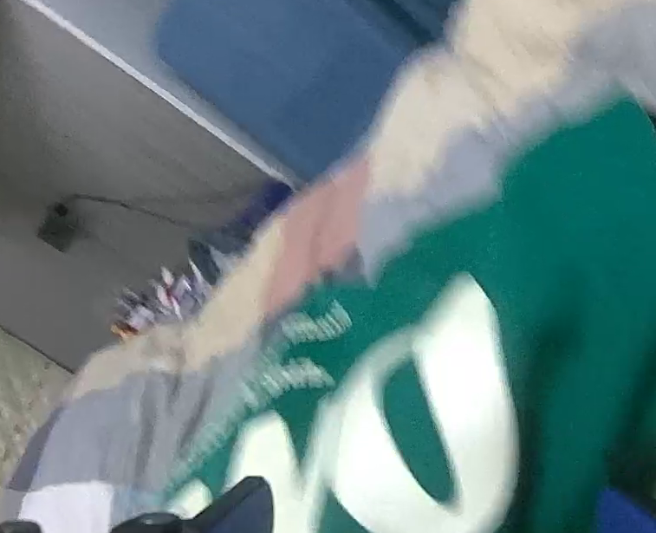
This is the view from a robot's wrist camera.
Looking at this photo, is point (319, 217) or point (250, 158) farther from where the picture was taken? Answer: Point (250, 158)
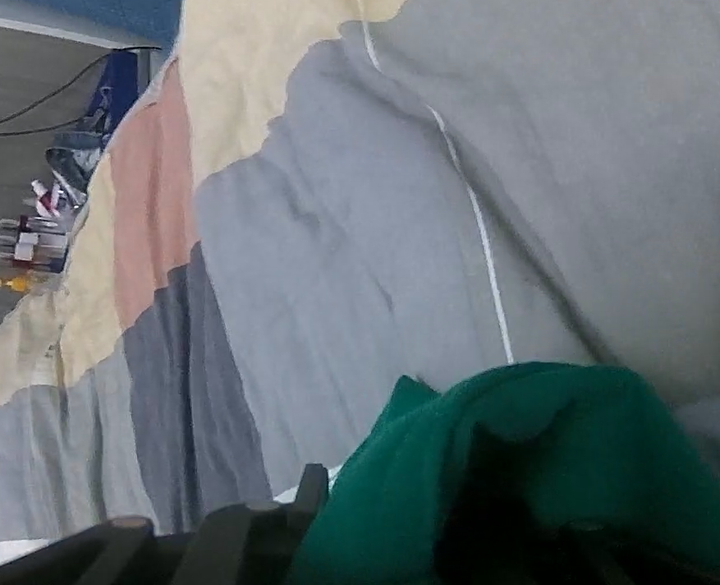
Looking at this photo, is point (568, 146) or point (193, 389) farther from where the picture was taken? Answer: Point (193, 389)
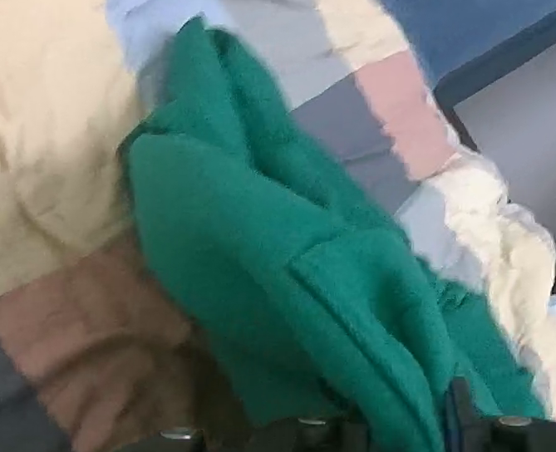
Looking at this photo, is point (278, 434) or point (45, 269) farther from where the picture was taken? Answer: Point (45, 269)
